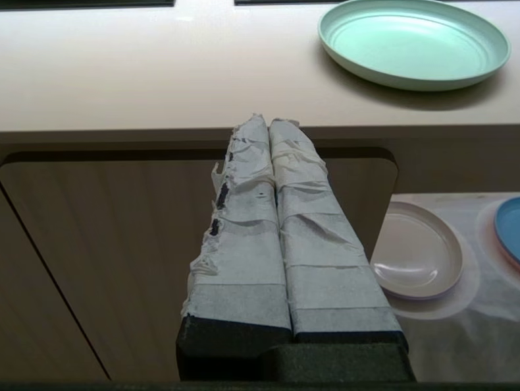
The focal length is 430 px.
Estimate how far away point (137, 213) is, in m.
0.451
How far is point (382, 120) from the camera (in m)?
0.390
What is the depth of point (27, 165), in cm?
40.5
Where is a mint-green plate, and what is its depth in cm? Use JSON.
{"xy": [414, 43], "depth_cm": 49.1}
